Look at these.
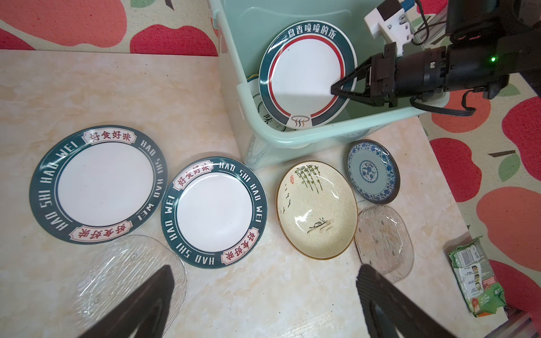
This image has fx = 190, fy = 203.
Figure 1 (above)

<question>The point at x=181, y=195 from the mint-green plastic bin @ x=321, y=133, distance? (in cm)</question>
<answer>25.7 cm.</answer>
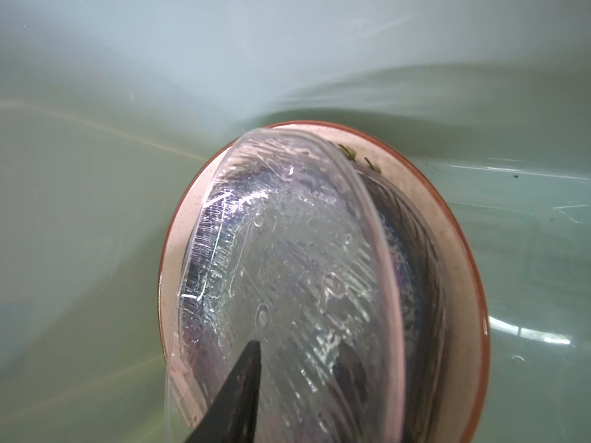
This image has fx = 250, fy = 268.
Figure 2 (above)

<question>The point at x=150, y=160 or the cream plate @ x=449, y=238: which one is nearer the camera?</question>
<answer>The cream plate @ x=449, y=238.</answer>
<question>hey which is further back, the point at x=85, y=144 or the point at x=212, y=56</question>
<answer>The point at x=85, y=144.</answer>
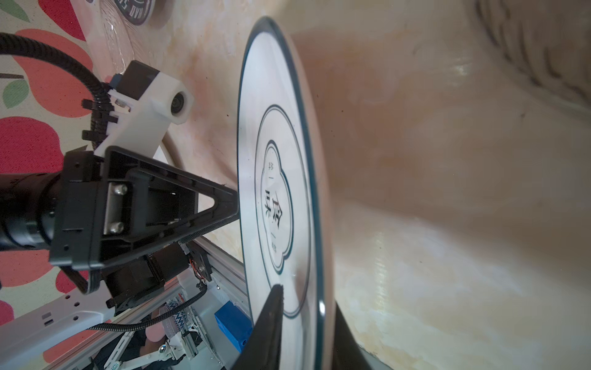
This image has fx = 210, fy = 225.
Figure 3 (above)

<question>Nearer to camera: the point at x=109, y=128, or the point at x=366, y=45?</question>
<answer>The point at x=366, y=45.</answer>
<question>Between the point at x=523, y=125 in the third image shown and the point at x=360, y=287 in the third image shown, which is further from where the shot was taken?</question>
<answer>The point at x=360, y=287 in the third image shown.</answer>
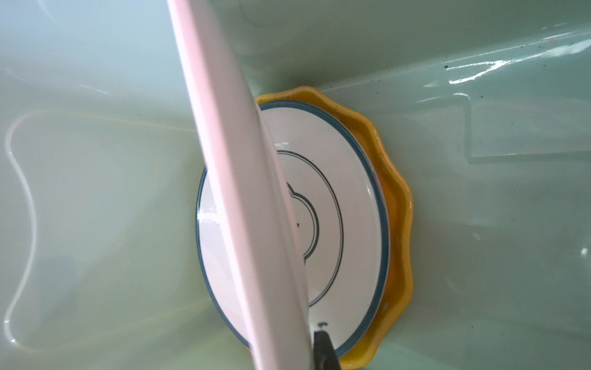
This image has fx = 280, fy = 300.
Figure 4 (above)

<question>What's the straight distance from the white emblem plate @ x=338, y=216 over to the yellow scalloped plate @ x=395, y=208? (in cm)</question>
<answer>3.3 cm.</answer>
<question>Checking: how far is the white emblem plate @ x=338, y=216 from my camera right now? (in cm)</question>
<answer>16.9 cm.</answer>
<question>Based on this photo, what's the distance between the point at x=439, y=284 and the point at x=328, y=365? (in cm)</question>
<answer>12.6 cm.</answer>
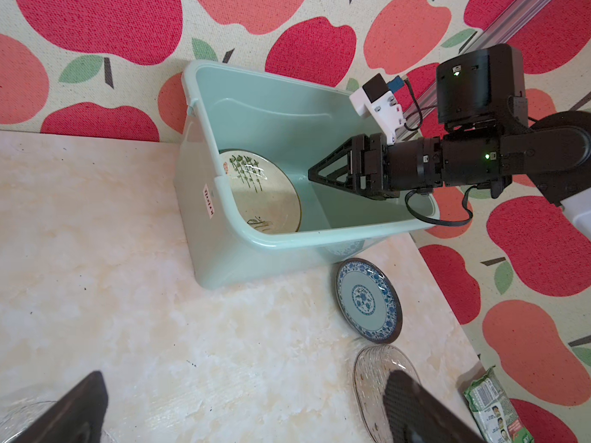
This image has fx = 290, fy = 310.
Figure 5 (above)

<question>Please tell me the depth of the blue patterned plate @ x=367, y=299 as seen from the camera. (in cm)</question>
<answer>57.9 cm.</answer>
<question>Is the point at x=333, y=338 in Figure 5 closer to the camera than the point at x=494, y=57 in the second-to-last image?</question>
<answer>No.</answer>
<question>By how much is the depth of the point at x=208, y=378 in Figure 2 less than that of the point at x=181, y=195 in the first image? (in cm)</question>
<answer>18.4 cm.</answer>
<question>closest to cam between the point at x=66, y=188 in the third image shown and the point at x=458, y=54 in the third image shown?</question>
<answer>The point at x=458, y=54 in the third image shown.</answer>
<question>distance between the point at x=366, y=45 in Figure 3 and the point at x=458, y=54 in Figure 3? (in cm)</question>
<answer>3.7 cm.</answer>
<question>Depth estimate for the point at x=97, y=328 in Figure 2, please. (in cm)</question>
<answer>15.9 cm.</answer>
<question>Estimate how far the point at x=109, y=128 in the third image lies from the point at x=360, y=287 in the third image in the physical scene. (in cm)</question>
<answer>22.9 cm.</answer>
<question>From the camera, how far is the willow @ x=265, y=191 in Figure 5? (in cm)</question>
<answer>51.3 cm.</answer>
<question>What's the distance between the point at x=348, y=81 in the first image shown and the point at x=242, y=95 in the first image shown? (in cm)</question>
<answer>22.1 cm.</answer>
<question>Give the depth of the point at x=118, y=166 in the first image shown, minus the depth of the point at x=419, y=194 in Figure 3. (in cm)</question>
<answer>22.3 cm.</answer>
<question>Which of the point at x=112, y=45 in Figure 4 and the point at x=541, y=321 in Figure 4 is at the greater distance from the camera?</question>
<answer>The point at x=112, y=45 in Figure 4.</answer>
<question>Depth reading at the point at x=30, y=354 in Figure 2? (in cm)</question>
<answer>13.3 cm.</answer>
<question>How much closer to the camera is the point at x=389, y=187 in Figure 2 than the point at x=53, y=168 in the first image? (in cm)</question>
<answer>18.4 cm.</answer>
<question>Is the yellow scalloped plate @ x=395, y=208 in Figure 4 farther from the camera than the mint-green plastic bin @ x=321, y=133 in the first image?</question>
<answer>No.</answer>
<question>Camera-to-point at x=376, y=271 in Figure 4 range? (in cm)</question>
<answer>15.3 cm.</answer>
